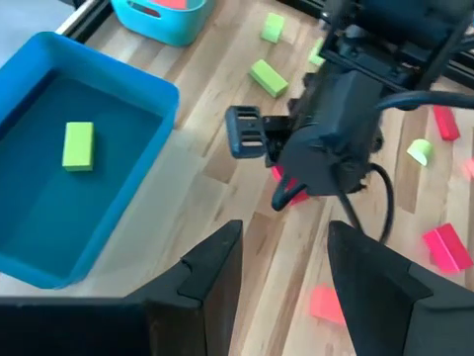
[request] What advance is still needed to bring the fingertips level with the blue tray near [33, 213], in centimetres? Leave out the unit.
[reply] 22.7
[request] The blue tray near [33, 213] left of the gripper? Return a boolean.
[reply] True
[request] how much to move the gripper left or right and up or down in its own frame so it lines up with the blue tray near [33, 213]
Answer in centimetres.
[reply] 27.0 left, 10.1 down
